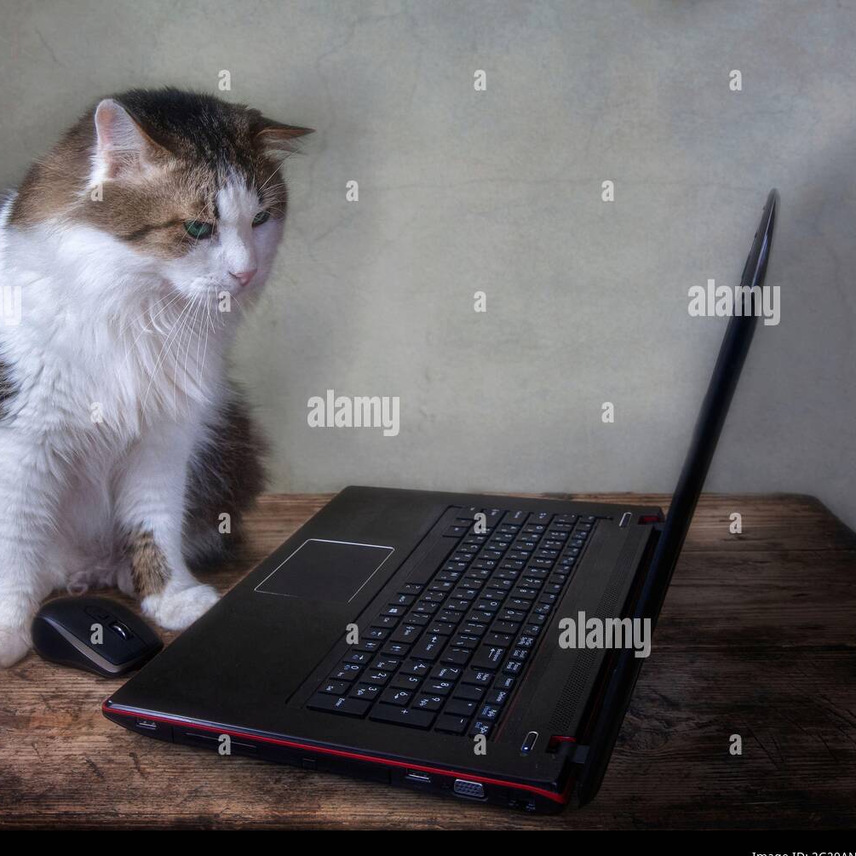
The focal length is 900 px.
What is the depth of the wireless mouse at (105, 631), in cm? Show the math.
Edges: (33, 618), (160, 651)
Real size ~ 13.1 cm
Size in pixels = sqrt((160 - 33)**2 + (651 - 618)**2) = 131 px
Depth = focal length * real size / size in pixels = 900 * 13.1 / 131 = 90.0 cm
